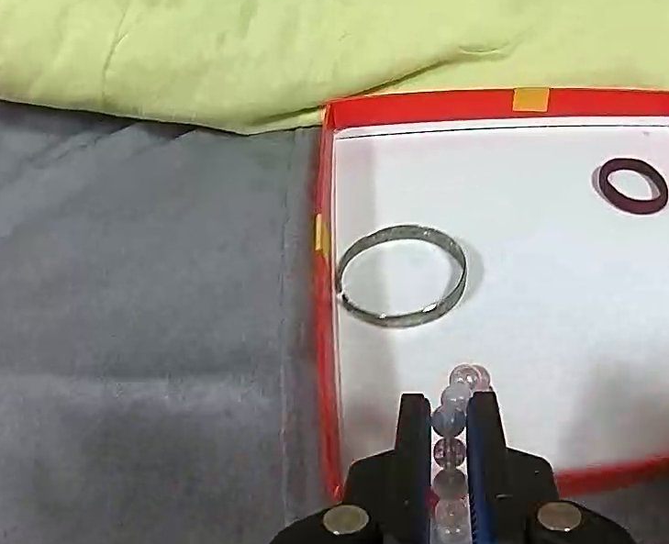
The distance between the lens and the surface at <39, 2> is 0.331 m.
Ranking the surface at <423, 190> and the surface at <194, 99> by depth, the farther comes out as the surface at <194, 99>.
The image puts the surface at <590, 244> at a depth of 0.275 m.
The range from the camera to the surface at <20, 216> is 0.345 m.
